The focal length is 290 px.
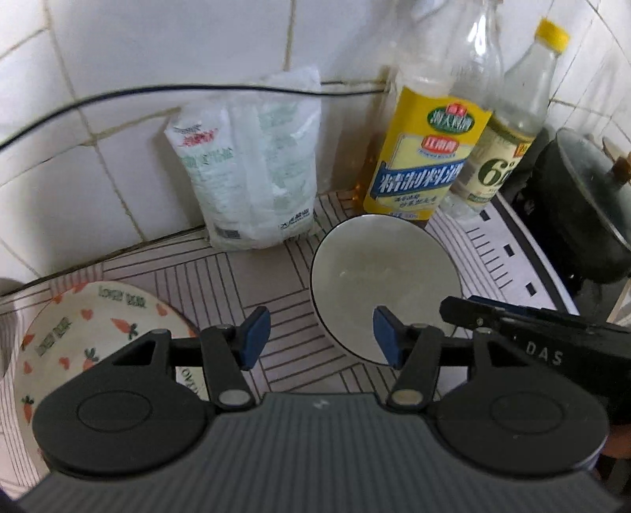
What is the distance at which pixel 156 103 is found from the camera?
0.16 m

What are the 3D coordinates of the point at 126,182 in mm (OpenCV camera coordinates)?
(-155, -50, 199)

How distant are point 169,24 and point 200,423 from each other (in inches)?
7.45

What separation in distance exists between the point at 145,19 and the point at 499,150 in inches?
11.72

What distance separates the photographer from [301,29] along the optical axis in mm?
158

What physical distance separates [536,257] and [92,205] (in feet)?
1.63

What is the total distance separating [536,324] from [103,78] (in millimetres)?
278

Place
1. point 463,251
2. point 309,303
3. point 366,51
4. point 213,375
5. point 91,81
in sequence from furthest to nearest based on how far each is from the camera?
1. point 463,251
2. point 309,303
3. point 366,51
4. point 91,81
5. point 213,375

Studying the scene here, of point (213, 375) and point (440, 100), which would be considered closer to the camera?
point (213, 375)

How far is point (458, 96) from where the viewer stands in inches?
6.27

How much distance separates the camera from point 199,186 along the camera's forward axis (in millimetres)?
184

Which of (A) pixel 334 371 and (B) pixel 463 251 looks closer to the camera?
(A) pixel 334 371

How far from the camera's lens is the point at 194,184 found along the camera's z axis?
184 mm

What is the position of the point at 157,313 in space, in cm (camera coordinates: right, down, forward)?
(-11.4, 4.9, 18.3)

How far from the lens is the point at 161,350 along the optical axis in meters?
0.07

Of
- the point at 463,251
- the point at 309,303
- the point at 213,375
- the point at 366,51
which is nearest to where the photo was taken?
the point at 213,375

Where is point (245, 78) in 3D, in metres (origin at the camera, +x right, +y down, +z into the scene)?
(-0.050, -0.114, 0.175)

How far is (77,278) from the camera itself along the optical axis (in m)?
0.22

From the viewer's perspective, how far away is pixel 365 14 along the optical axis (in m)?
0.16

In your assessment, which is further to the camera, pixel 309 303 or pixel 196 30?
pixel 309 303

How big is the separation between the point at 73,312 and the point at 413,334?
24.6 centimetres

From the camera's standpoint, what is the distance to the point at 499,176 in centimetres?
25.3

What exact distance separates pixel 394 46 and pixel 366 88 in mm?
45
